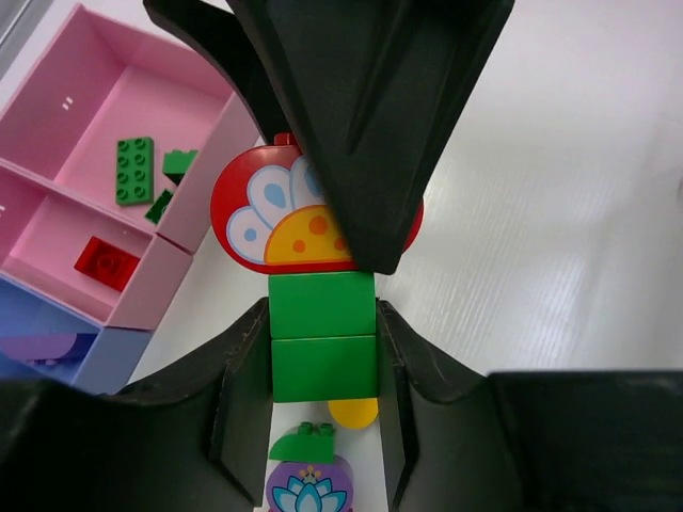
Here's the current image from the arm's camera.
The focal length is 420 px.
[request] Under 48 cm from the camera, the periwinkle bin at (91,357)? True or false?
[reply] true
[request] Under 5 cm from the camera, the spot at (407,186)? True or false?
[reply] false
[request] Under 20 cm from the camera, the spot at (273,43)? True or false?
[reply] true
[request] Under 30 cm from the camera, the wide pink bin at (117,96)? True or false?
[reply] false
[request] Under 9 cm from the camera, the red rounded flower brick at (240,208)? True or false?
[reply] false
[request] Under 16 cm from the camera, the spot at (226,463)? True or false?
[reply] true
